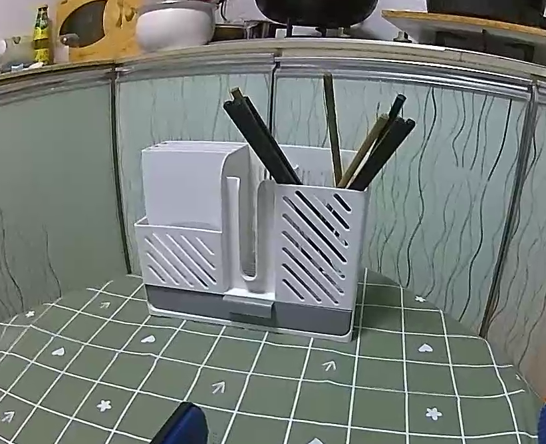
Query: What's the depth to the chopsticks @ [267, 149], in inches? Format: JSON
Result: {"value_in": 13.7}
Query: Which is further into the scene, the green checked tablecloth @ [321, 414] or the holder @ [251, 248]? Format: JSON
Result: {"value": "holder"}
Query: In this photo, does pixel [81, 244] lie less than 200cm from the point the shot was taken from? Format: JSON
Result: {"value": true}
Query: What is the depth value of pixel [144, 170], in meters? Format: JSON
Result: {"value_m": 0.428}
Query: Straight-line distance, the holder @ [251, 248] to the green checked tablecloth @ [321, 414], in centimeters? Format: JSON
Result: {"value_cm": 17.2}
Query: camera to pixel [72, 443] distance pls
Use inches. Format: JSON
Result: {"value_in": 11.1}
